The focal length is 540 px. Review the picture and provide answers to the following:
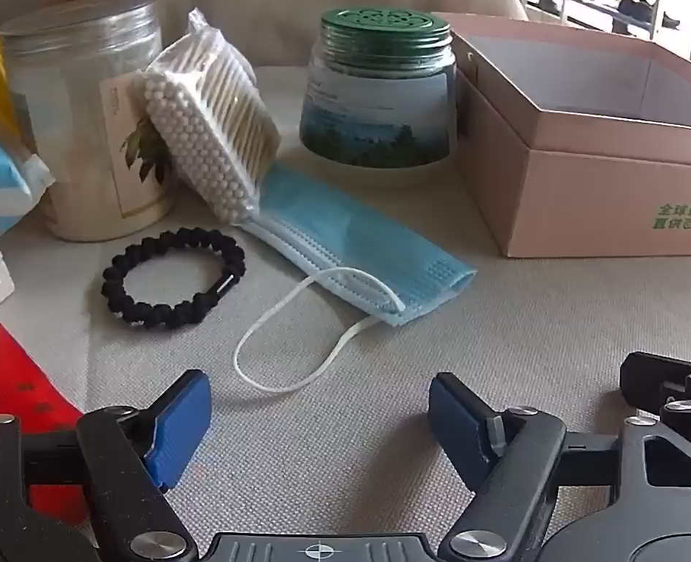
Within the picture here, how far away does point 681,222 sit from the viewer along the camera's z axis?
0.23 metres

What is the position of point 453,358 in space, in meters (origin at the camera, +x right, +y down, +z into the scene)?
(0.037, 0.027, 0.185)

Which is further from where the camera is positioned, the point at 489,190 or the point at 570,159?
the point at 489,190

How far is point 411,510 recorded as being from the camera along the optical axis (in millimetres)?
139

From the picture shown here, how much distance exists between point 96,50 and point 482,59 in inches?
7.05

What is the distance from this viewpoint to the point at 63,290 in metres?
0.20

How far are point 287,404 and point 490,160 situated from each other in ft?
0.49

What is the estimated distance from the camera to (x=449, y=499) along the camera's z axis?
0.465ft

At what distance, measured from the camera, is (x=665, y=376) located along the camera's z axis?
15.1 cm

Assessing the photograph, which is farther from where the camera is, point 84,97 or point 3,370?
point 84,97

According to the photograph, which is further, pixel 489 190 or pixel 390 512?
pixel 489 190

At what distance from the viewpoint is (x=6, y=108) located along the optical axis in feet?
0.79

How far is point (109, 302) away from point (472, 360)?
0.438 feet

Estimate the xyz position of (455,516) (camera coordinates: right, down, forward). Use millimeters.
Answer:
(31, 65, 137)

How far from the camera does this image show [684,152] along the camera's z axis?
20.3 cm

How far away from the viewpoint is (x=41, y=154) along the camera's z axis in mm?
203

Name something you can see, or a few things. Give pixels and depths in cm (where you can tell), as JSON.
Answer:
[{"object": "blue face mask", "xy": [360, 242], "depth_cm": 22.8}, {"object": "green-lidded jar", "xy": [378, 96], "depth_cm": 23.9}, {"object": "black bead bracelet", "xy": [175, 278]}, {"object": "clear jar", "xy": [91, 118]}]

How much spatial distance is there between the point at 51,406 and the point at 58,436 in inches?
2.97
